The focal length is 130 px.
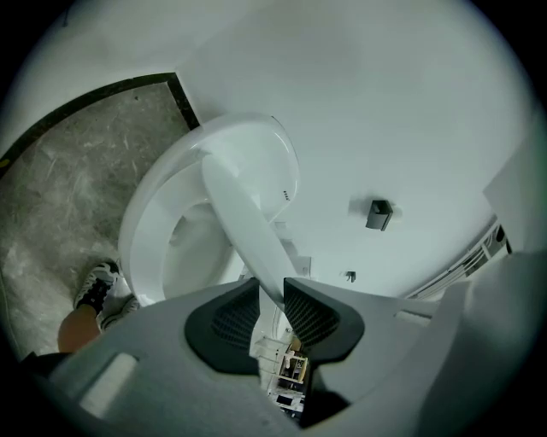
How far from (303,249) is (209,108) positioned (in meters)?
1.37

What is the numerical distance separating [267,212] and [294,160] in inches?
9.60

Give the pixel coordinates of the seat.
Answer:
[150, 235]

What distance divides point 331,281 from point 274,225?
1458 mm

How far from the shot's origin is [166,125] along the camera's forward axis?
1.627ft

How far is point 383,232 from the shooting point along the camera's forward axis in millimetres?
829

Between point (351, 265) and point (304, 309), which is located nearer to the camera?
point (304, 309)

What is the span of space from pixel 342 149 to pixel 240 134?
0.51 metres

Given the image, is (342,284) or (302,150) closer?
(302,150)

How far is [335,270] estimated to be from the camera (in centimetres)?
148.5

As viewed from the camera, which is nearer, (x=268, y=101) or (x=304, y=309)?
(x=304, y=309)

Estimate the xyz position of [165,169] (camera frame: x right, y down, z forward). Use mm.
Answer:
(-228, -101, 219)

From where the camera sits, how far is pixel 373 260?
3.707 feet

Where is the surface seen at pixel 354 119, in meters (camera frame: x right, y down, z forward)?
(0.358, -0.429, 0.427)

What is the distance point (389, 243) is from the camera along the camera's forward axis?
89.3 centimetres

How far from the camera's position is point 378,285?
62.32 inches

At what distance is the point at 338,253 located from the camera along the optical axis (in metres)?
1.19

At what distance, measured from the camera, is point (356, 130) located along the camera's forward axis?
457 mm
